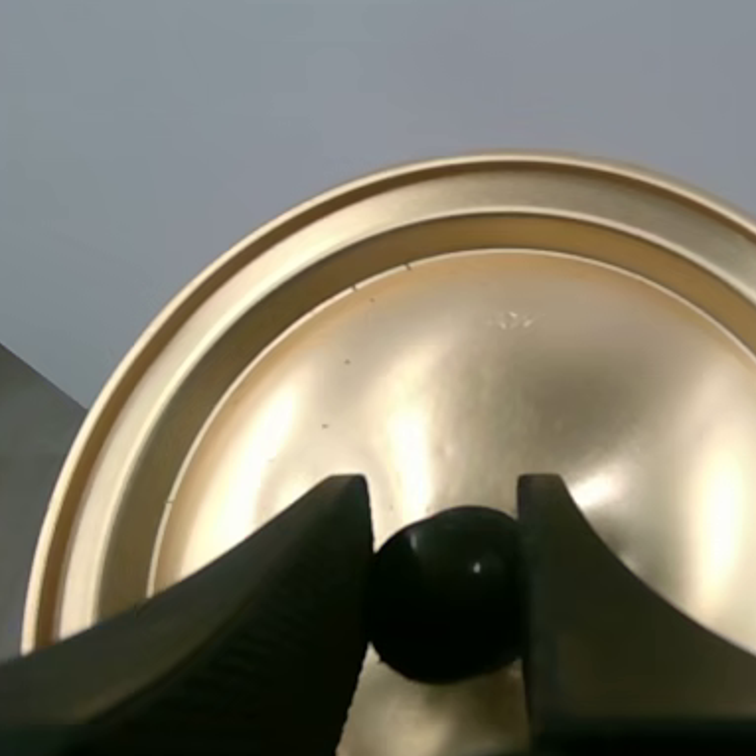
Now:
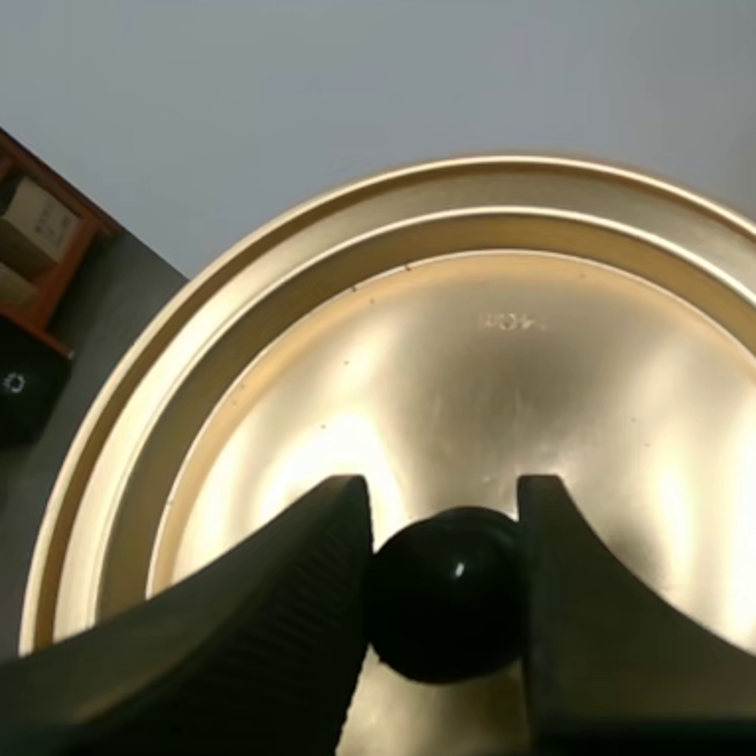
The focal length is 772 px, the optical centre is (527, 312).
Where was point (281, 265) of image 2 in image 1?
moved
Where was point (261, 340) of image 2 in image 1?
moved
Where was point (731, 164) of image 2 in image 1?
hidden
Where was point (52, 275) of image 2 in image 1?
out of view
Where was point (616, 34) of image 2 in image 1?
[482, 113]
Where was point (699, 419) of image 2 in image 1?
moved
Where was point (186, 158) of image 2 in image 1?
out of view
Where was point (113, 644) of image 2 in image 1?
on the gripper
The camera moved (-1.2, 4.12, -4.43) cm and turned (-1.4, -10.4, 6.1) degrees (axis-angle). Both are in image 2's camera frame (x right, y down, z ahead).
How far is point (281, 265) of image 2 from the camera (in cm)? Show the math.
Same point in image 1: it moved, so can't triangulate
Depth: about 15.1 cm
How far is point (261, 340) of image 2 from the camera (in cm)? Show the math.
Same point in image 1: it moved, so can't triangulate
Depth: about 15.3 cm
